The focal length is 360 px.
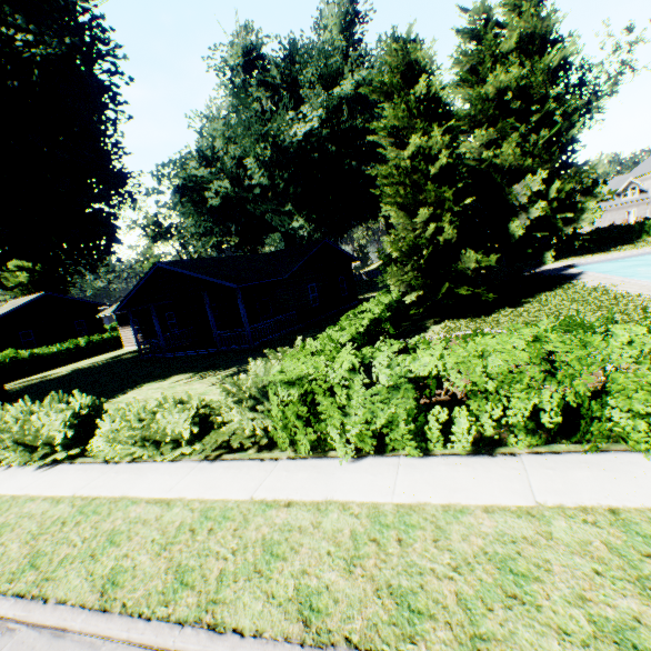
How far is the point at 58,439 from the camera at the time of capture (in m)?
8.80

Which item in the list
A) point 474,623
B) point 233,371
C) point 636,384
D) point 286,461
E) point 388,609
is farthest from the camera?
point 233,371

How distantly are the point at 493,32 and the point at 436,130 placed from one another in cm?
2748

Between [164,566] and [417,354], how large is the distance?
4.65 metres

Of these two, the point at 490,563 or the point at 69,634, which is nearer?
the point at 490,563

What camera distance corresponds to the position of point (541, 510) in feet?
13.3

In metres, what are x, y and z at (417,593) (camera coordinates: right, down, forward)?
(0.89, 2.60, 3.38)

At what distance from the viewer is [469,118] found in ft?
104

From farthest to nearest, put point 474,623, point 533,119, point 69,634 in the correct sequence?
point 533,119 > point 69,634 > point 474,623

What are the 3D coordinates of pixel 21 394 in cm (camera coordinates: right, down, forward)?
(-1729, 399, 2059)

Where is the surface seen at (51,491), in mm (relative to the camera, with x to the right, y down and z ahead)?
(-5547, 3379, 7286)

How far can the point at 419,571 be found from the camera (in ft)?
11.9

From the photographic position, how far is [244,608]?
364cm

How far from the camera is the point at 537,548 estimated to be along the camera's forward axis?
3.58 meters

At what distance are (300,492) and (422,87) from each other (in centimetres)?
1637

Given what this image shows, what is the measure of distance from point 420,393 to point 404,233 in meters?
11.5

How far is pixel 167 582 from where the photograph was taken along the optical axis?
4.21 m

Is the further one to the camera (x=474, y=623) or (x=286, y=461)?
(x=286, y=461)

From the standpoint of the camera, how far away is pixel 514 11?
31401mm

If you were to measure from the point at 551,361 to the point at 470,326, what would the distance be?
8771 millimetres

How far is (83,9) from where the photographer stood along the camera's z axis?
13261 millimetres

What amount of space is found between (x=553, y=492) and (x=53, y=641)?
595 cm

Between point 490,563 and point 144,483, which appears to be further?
point 144,483
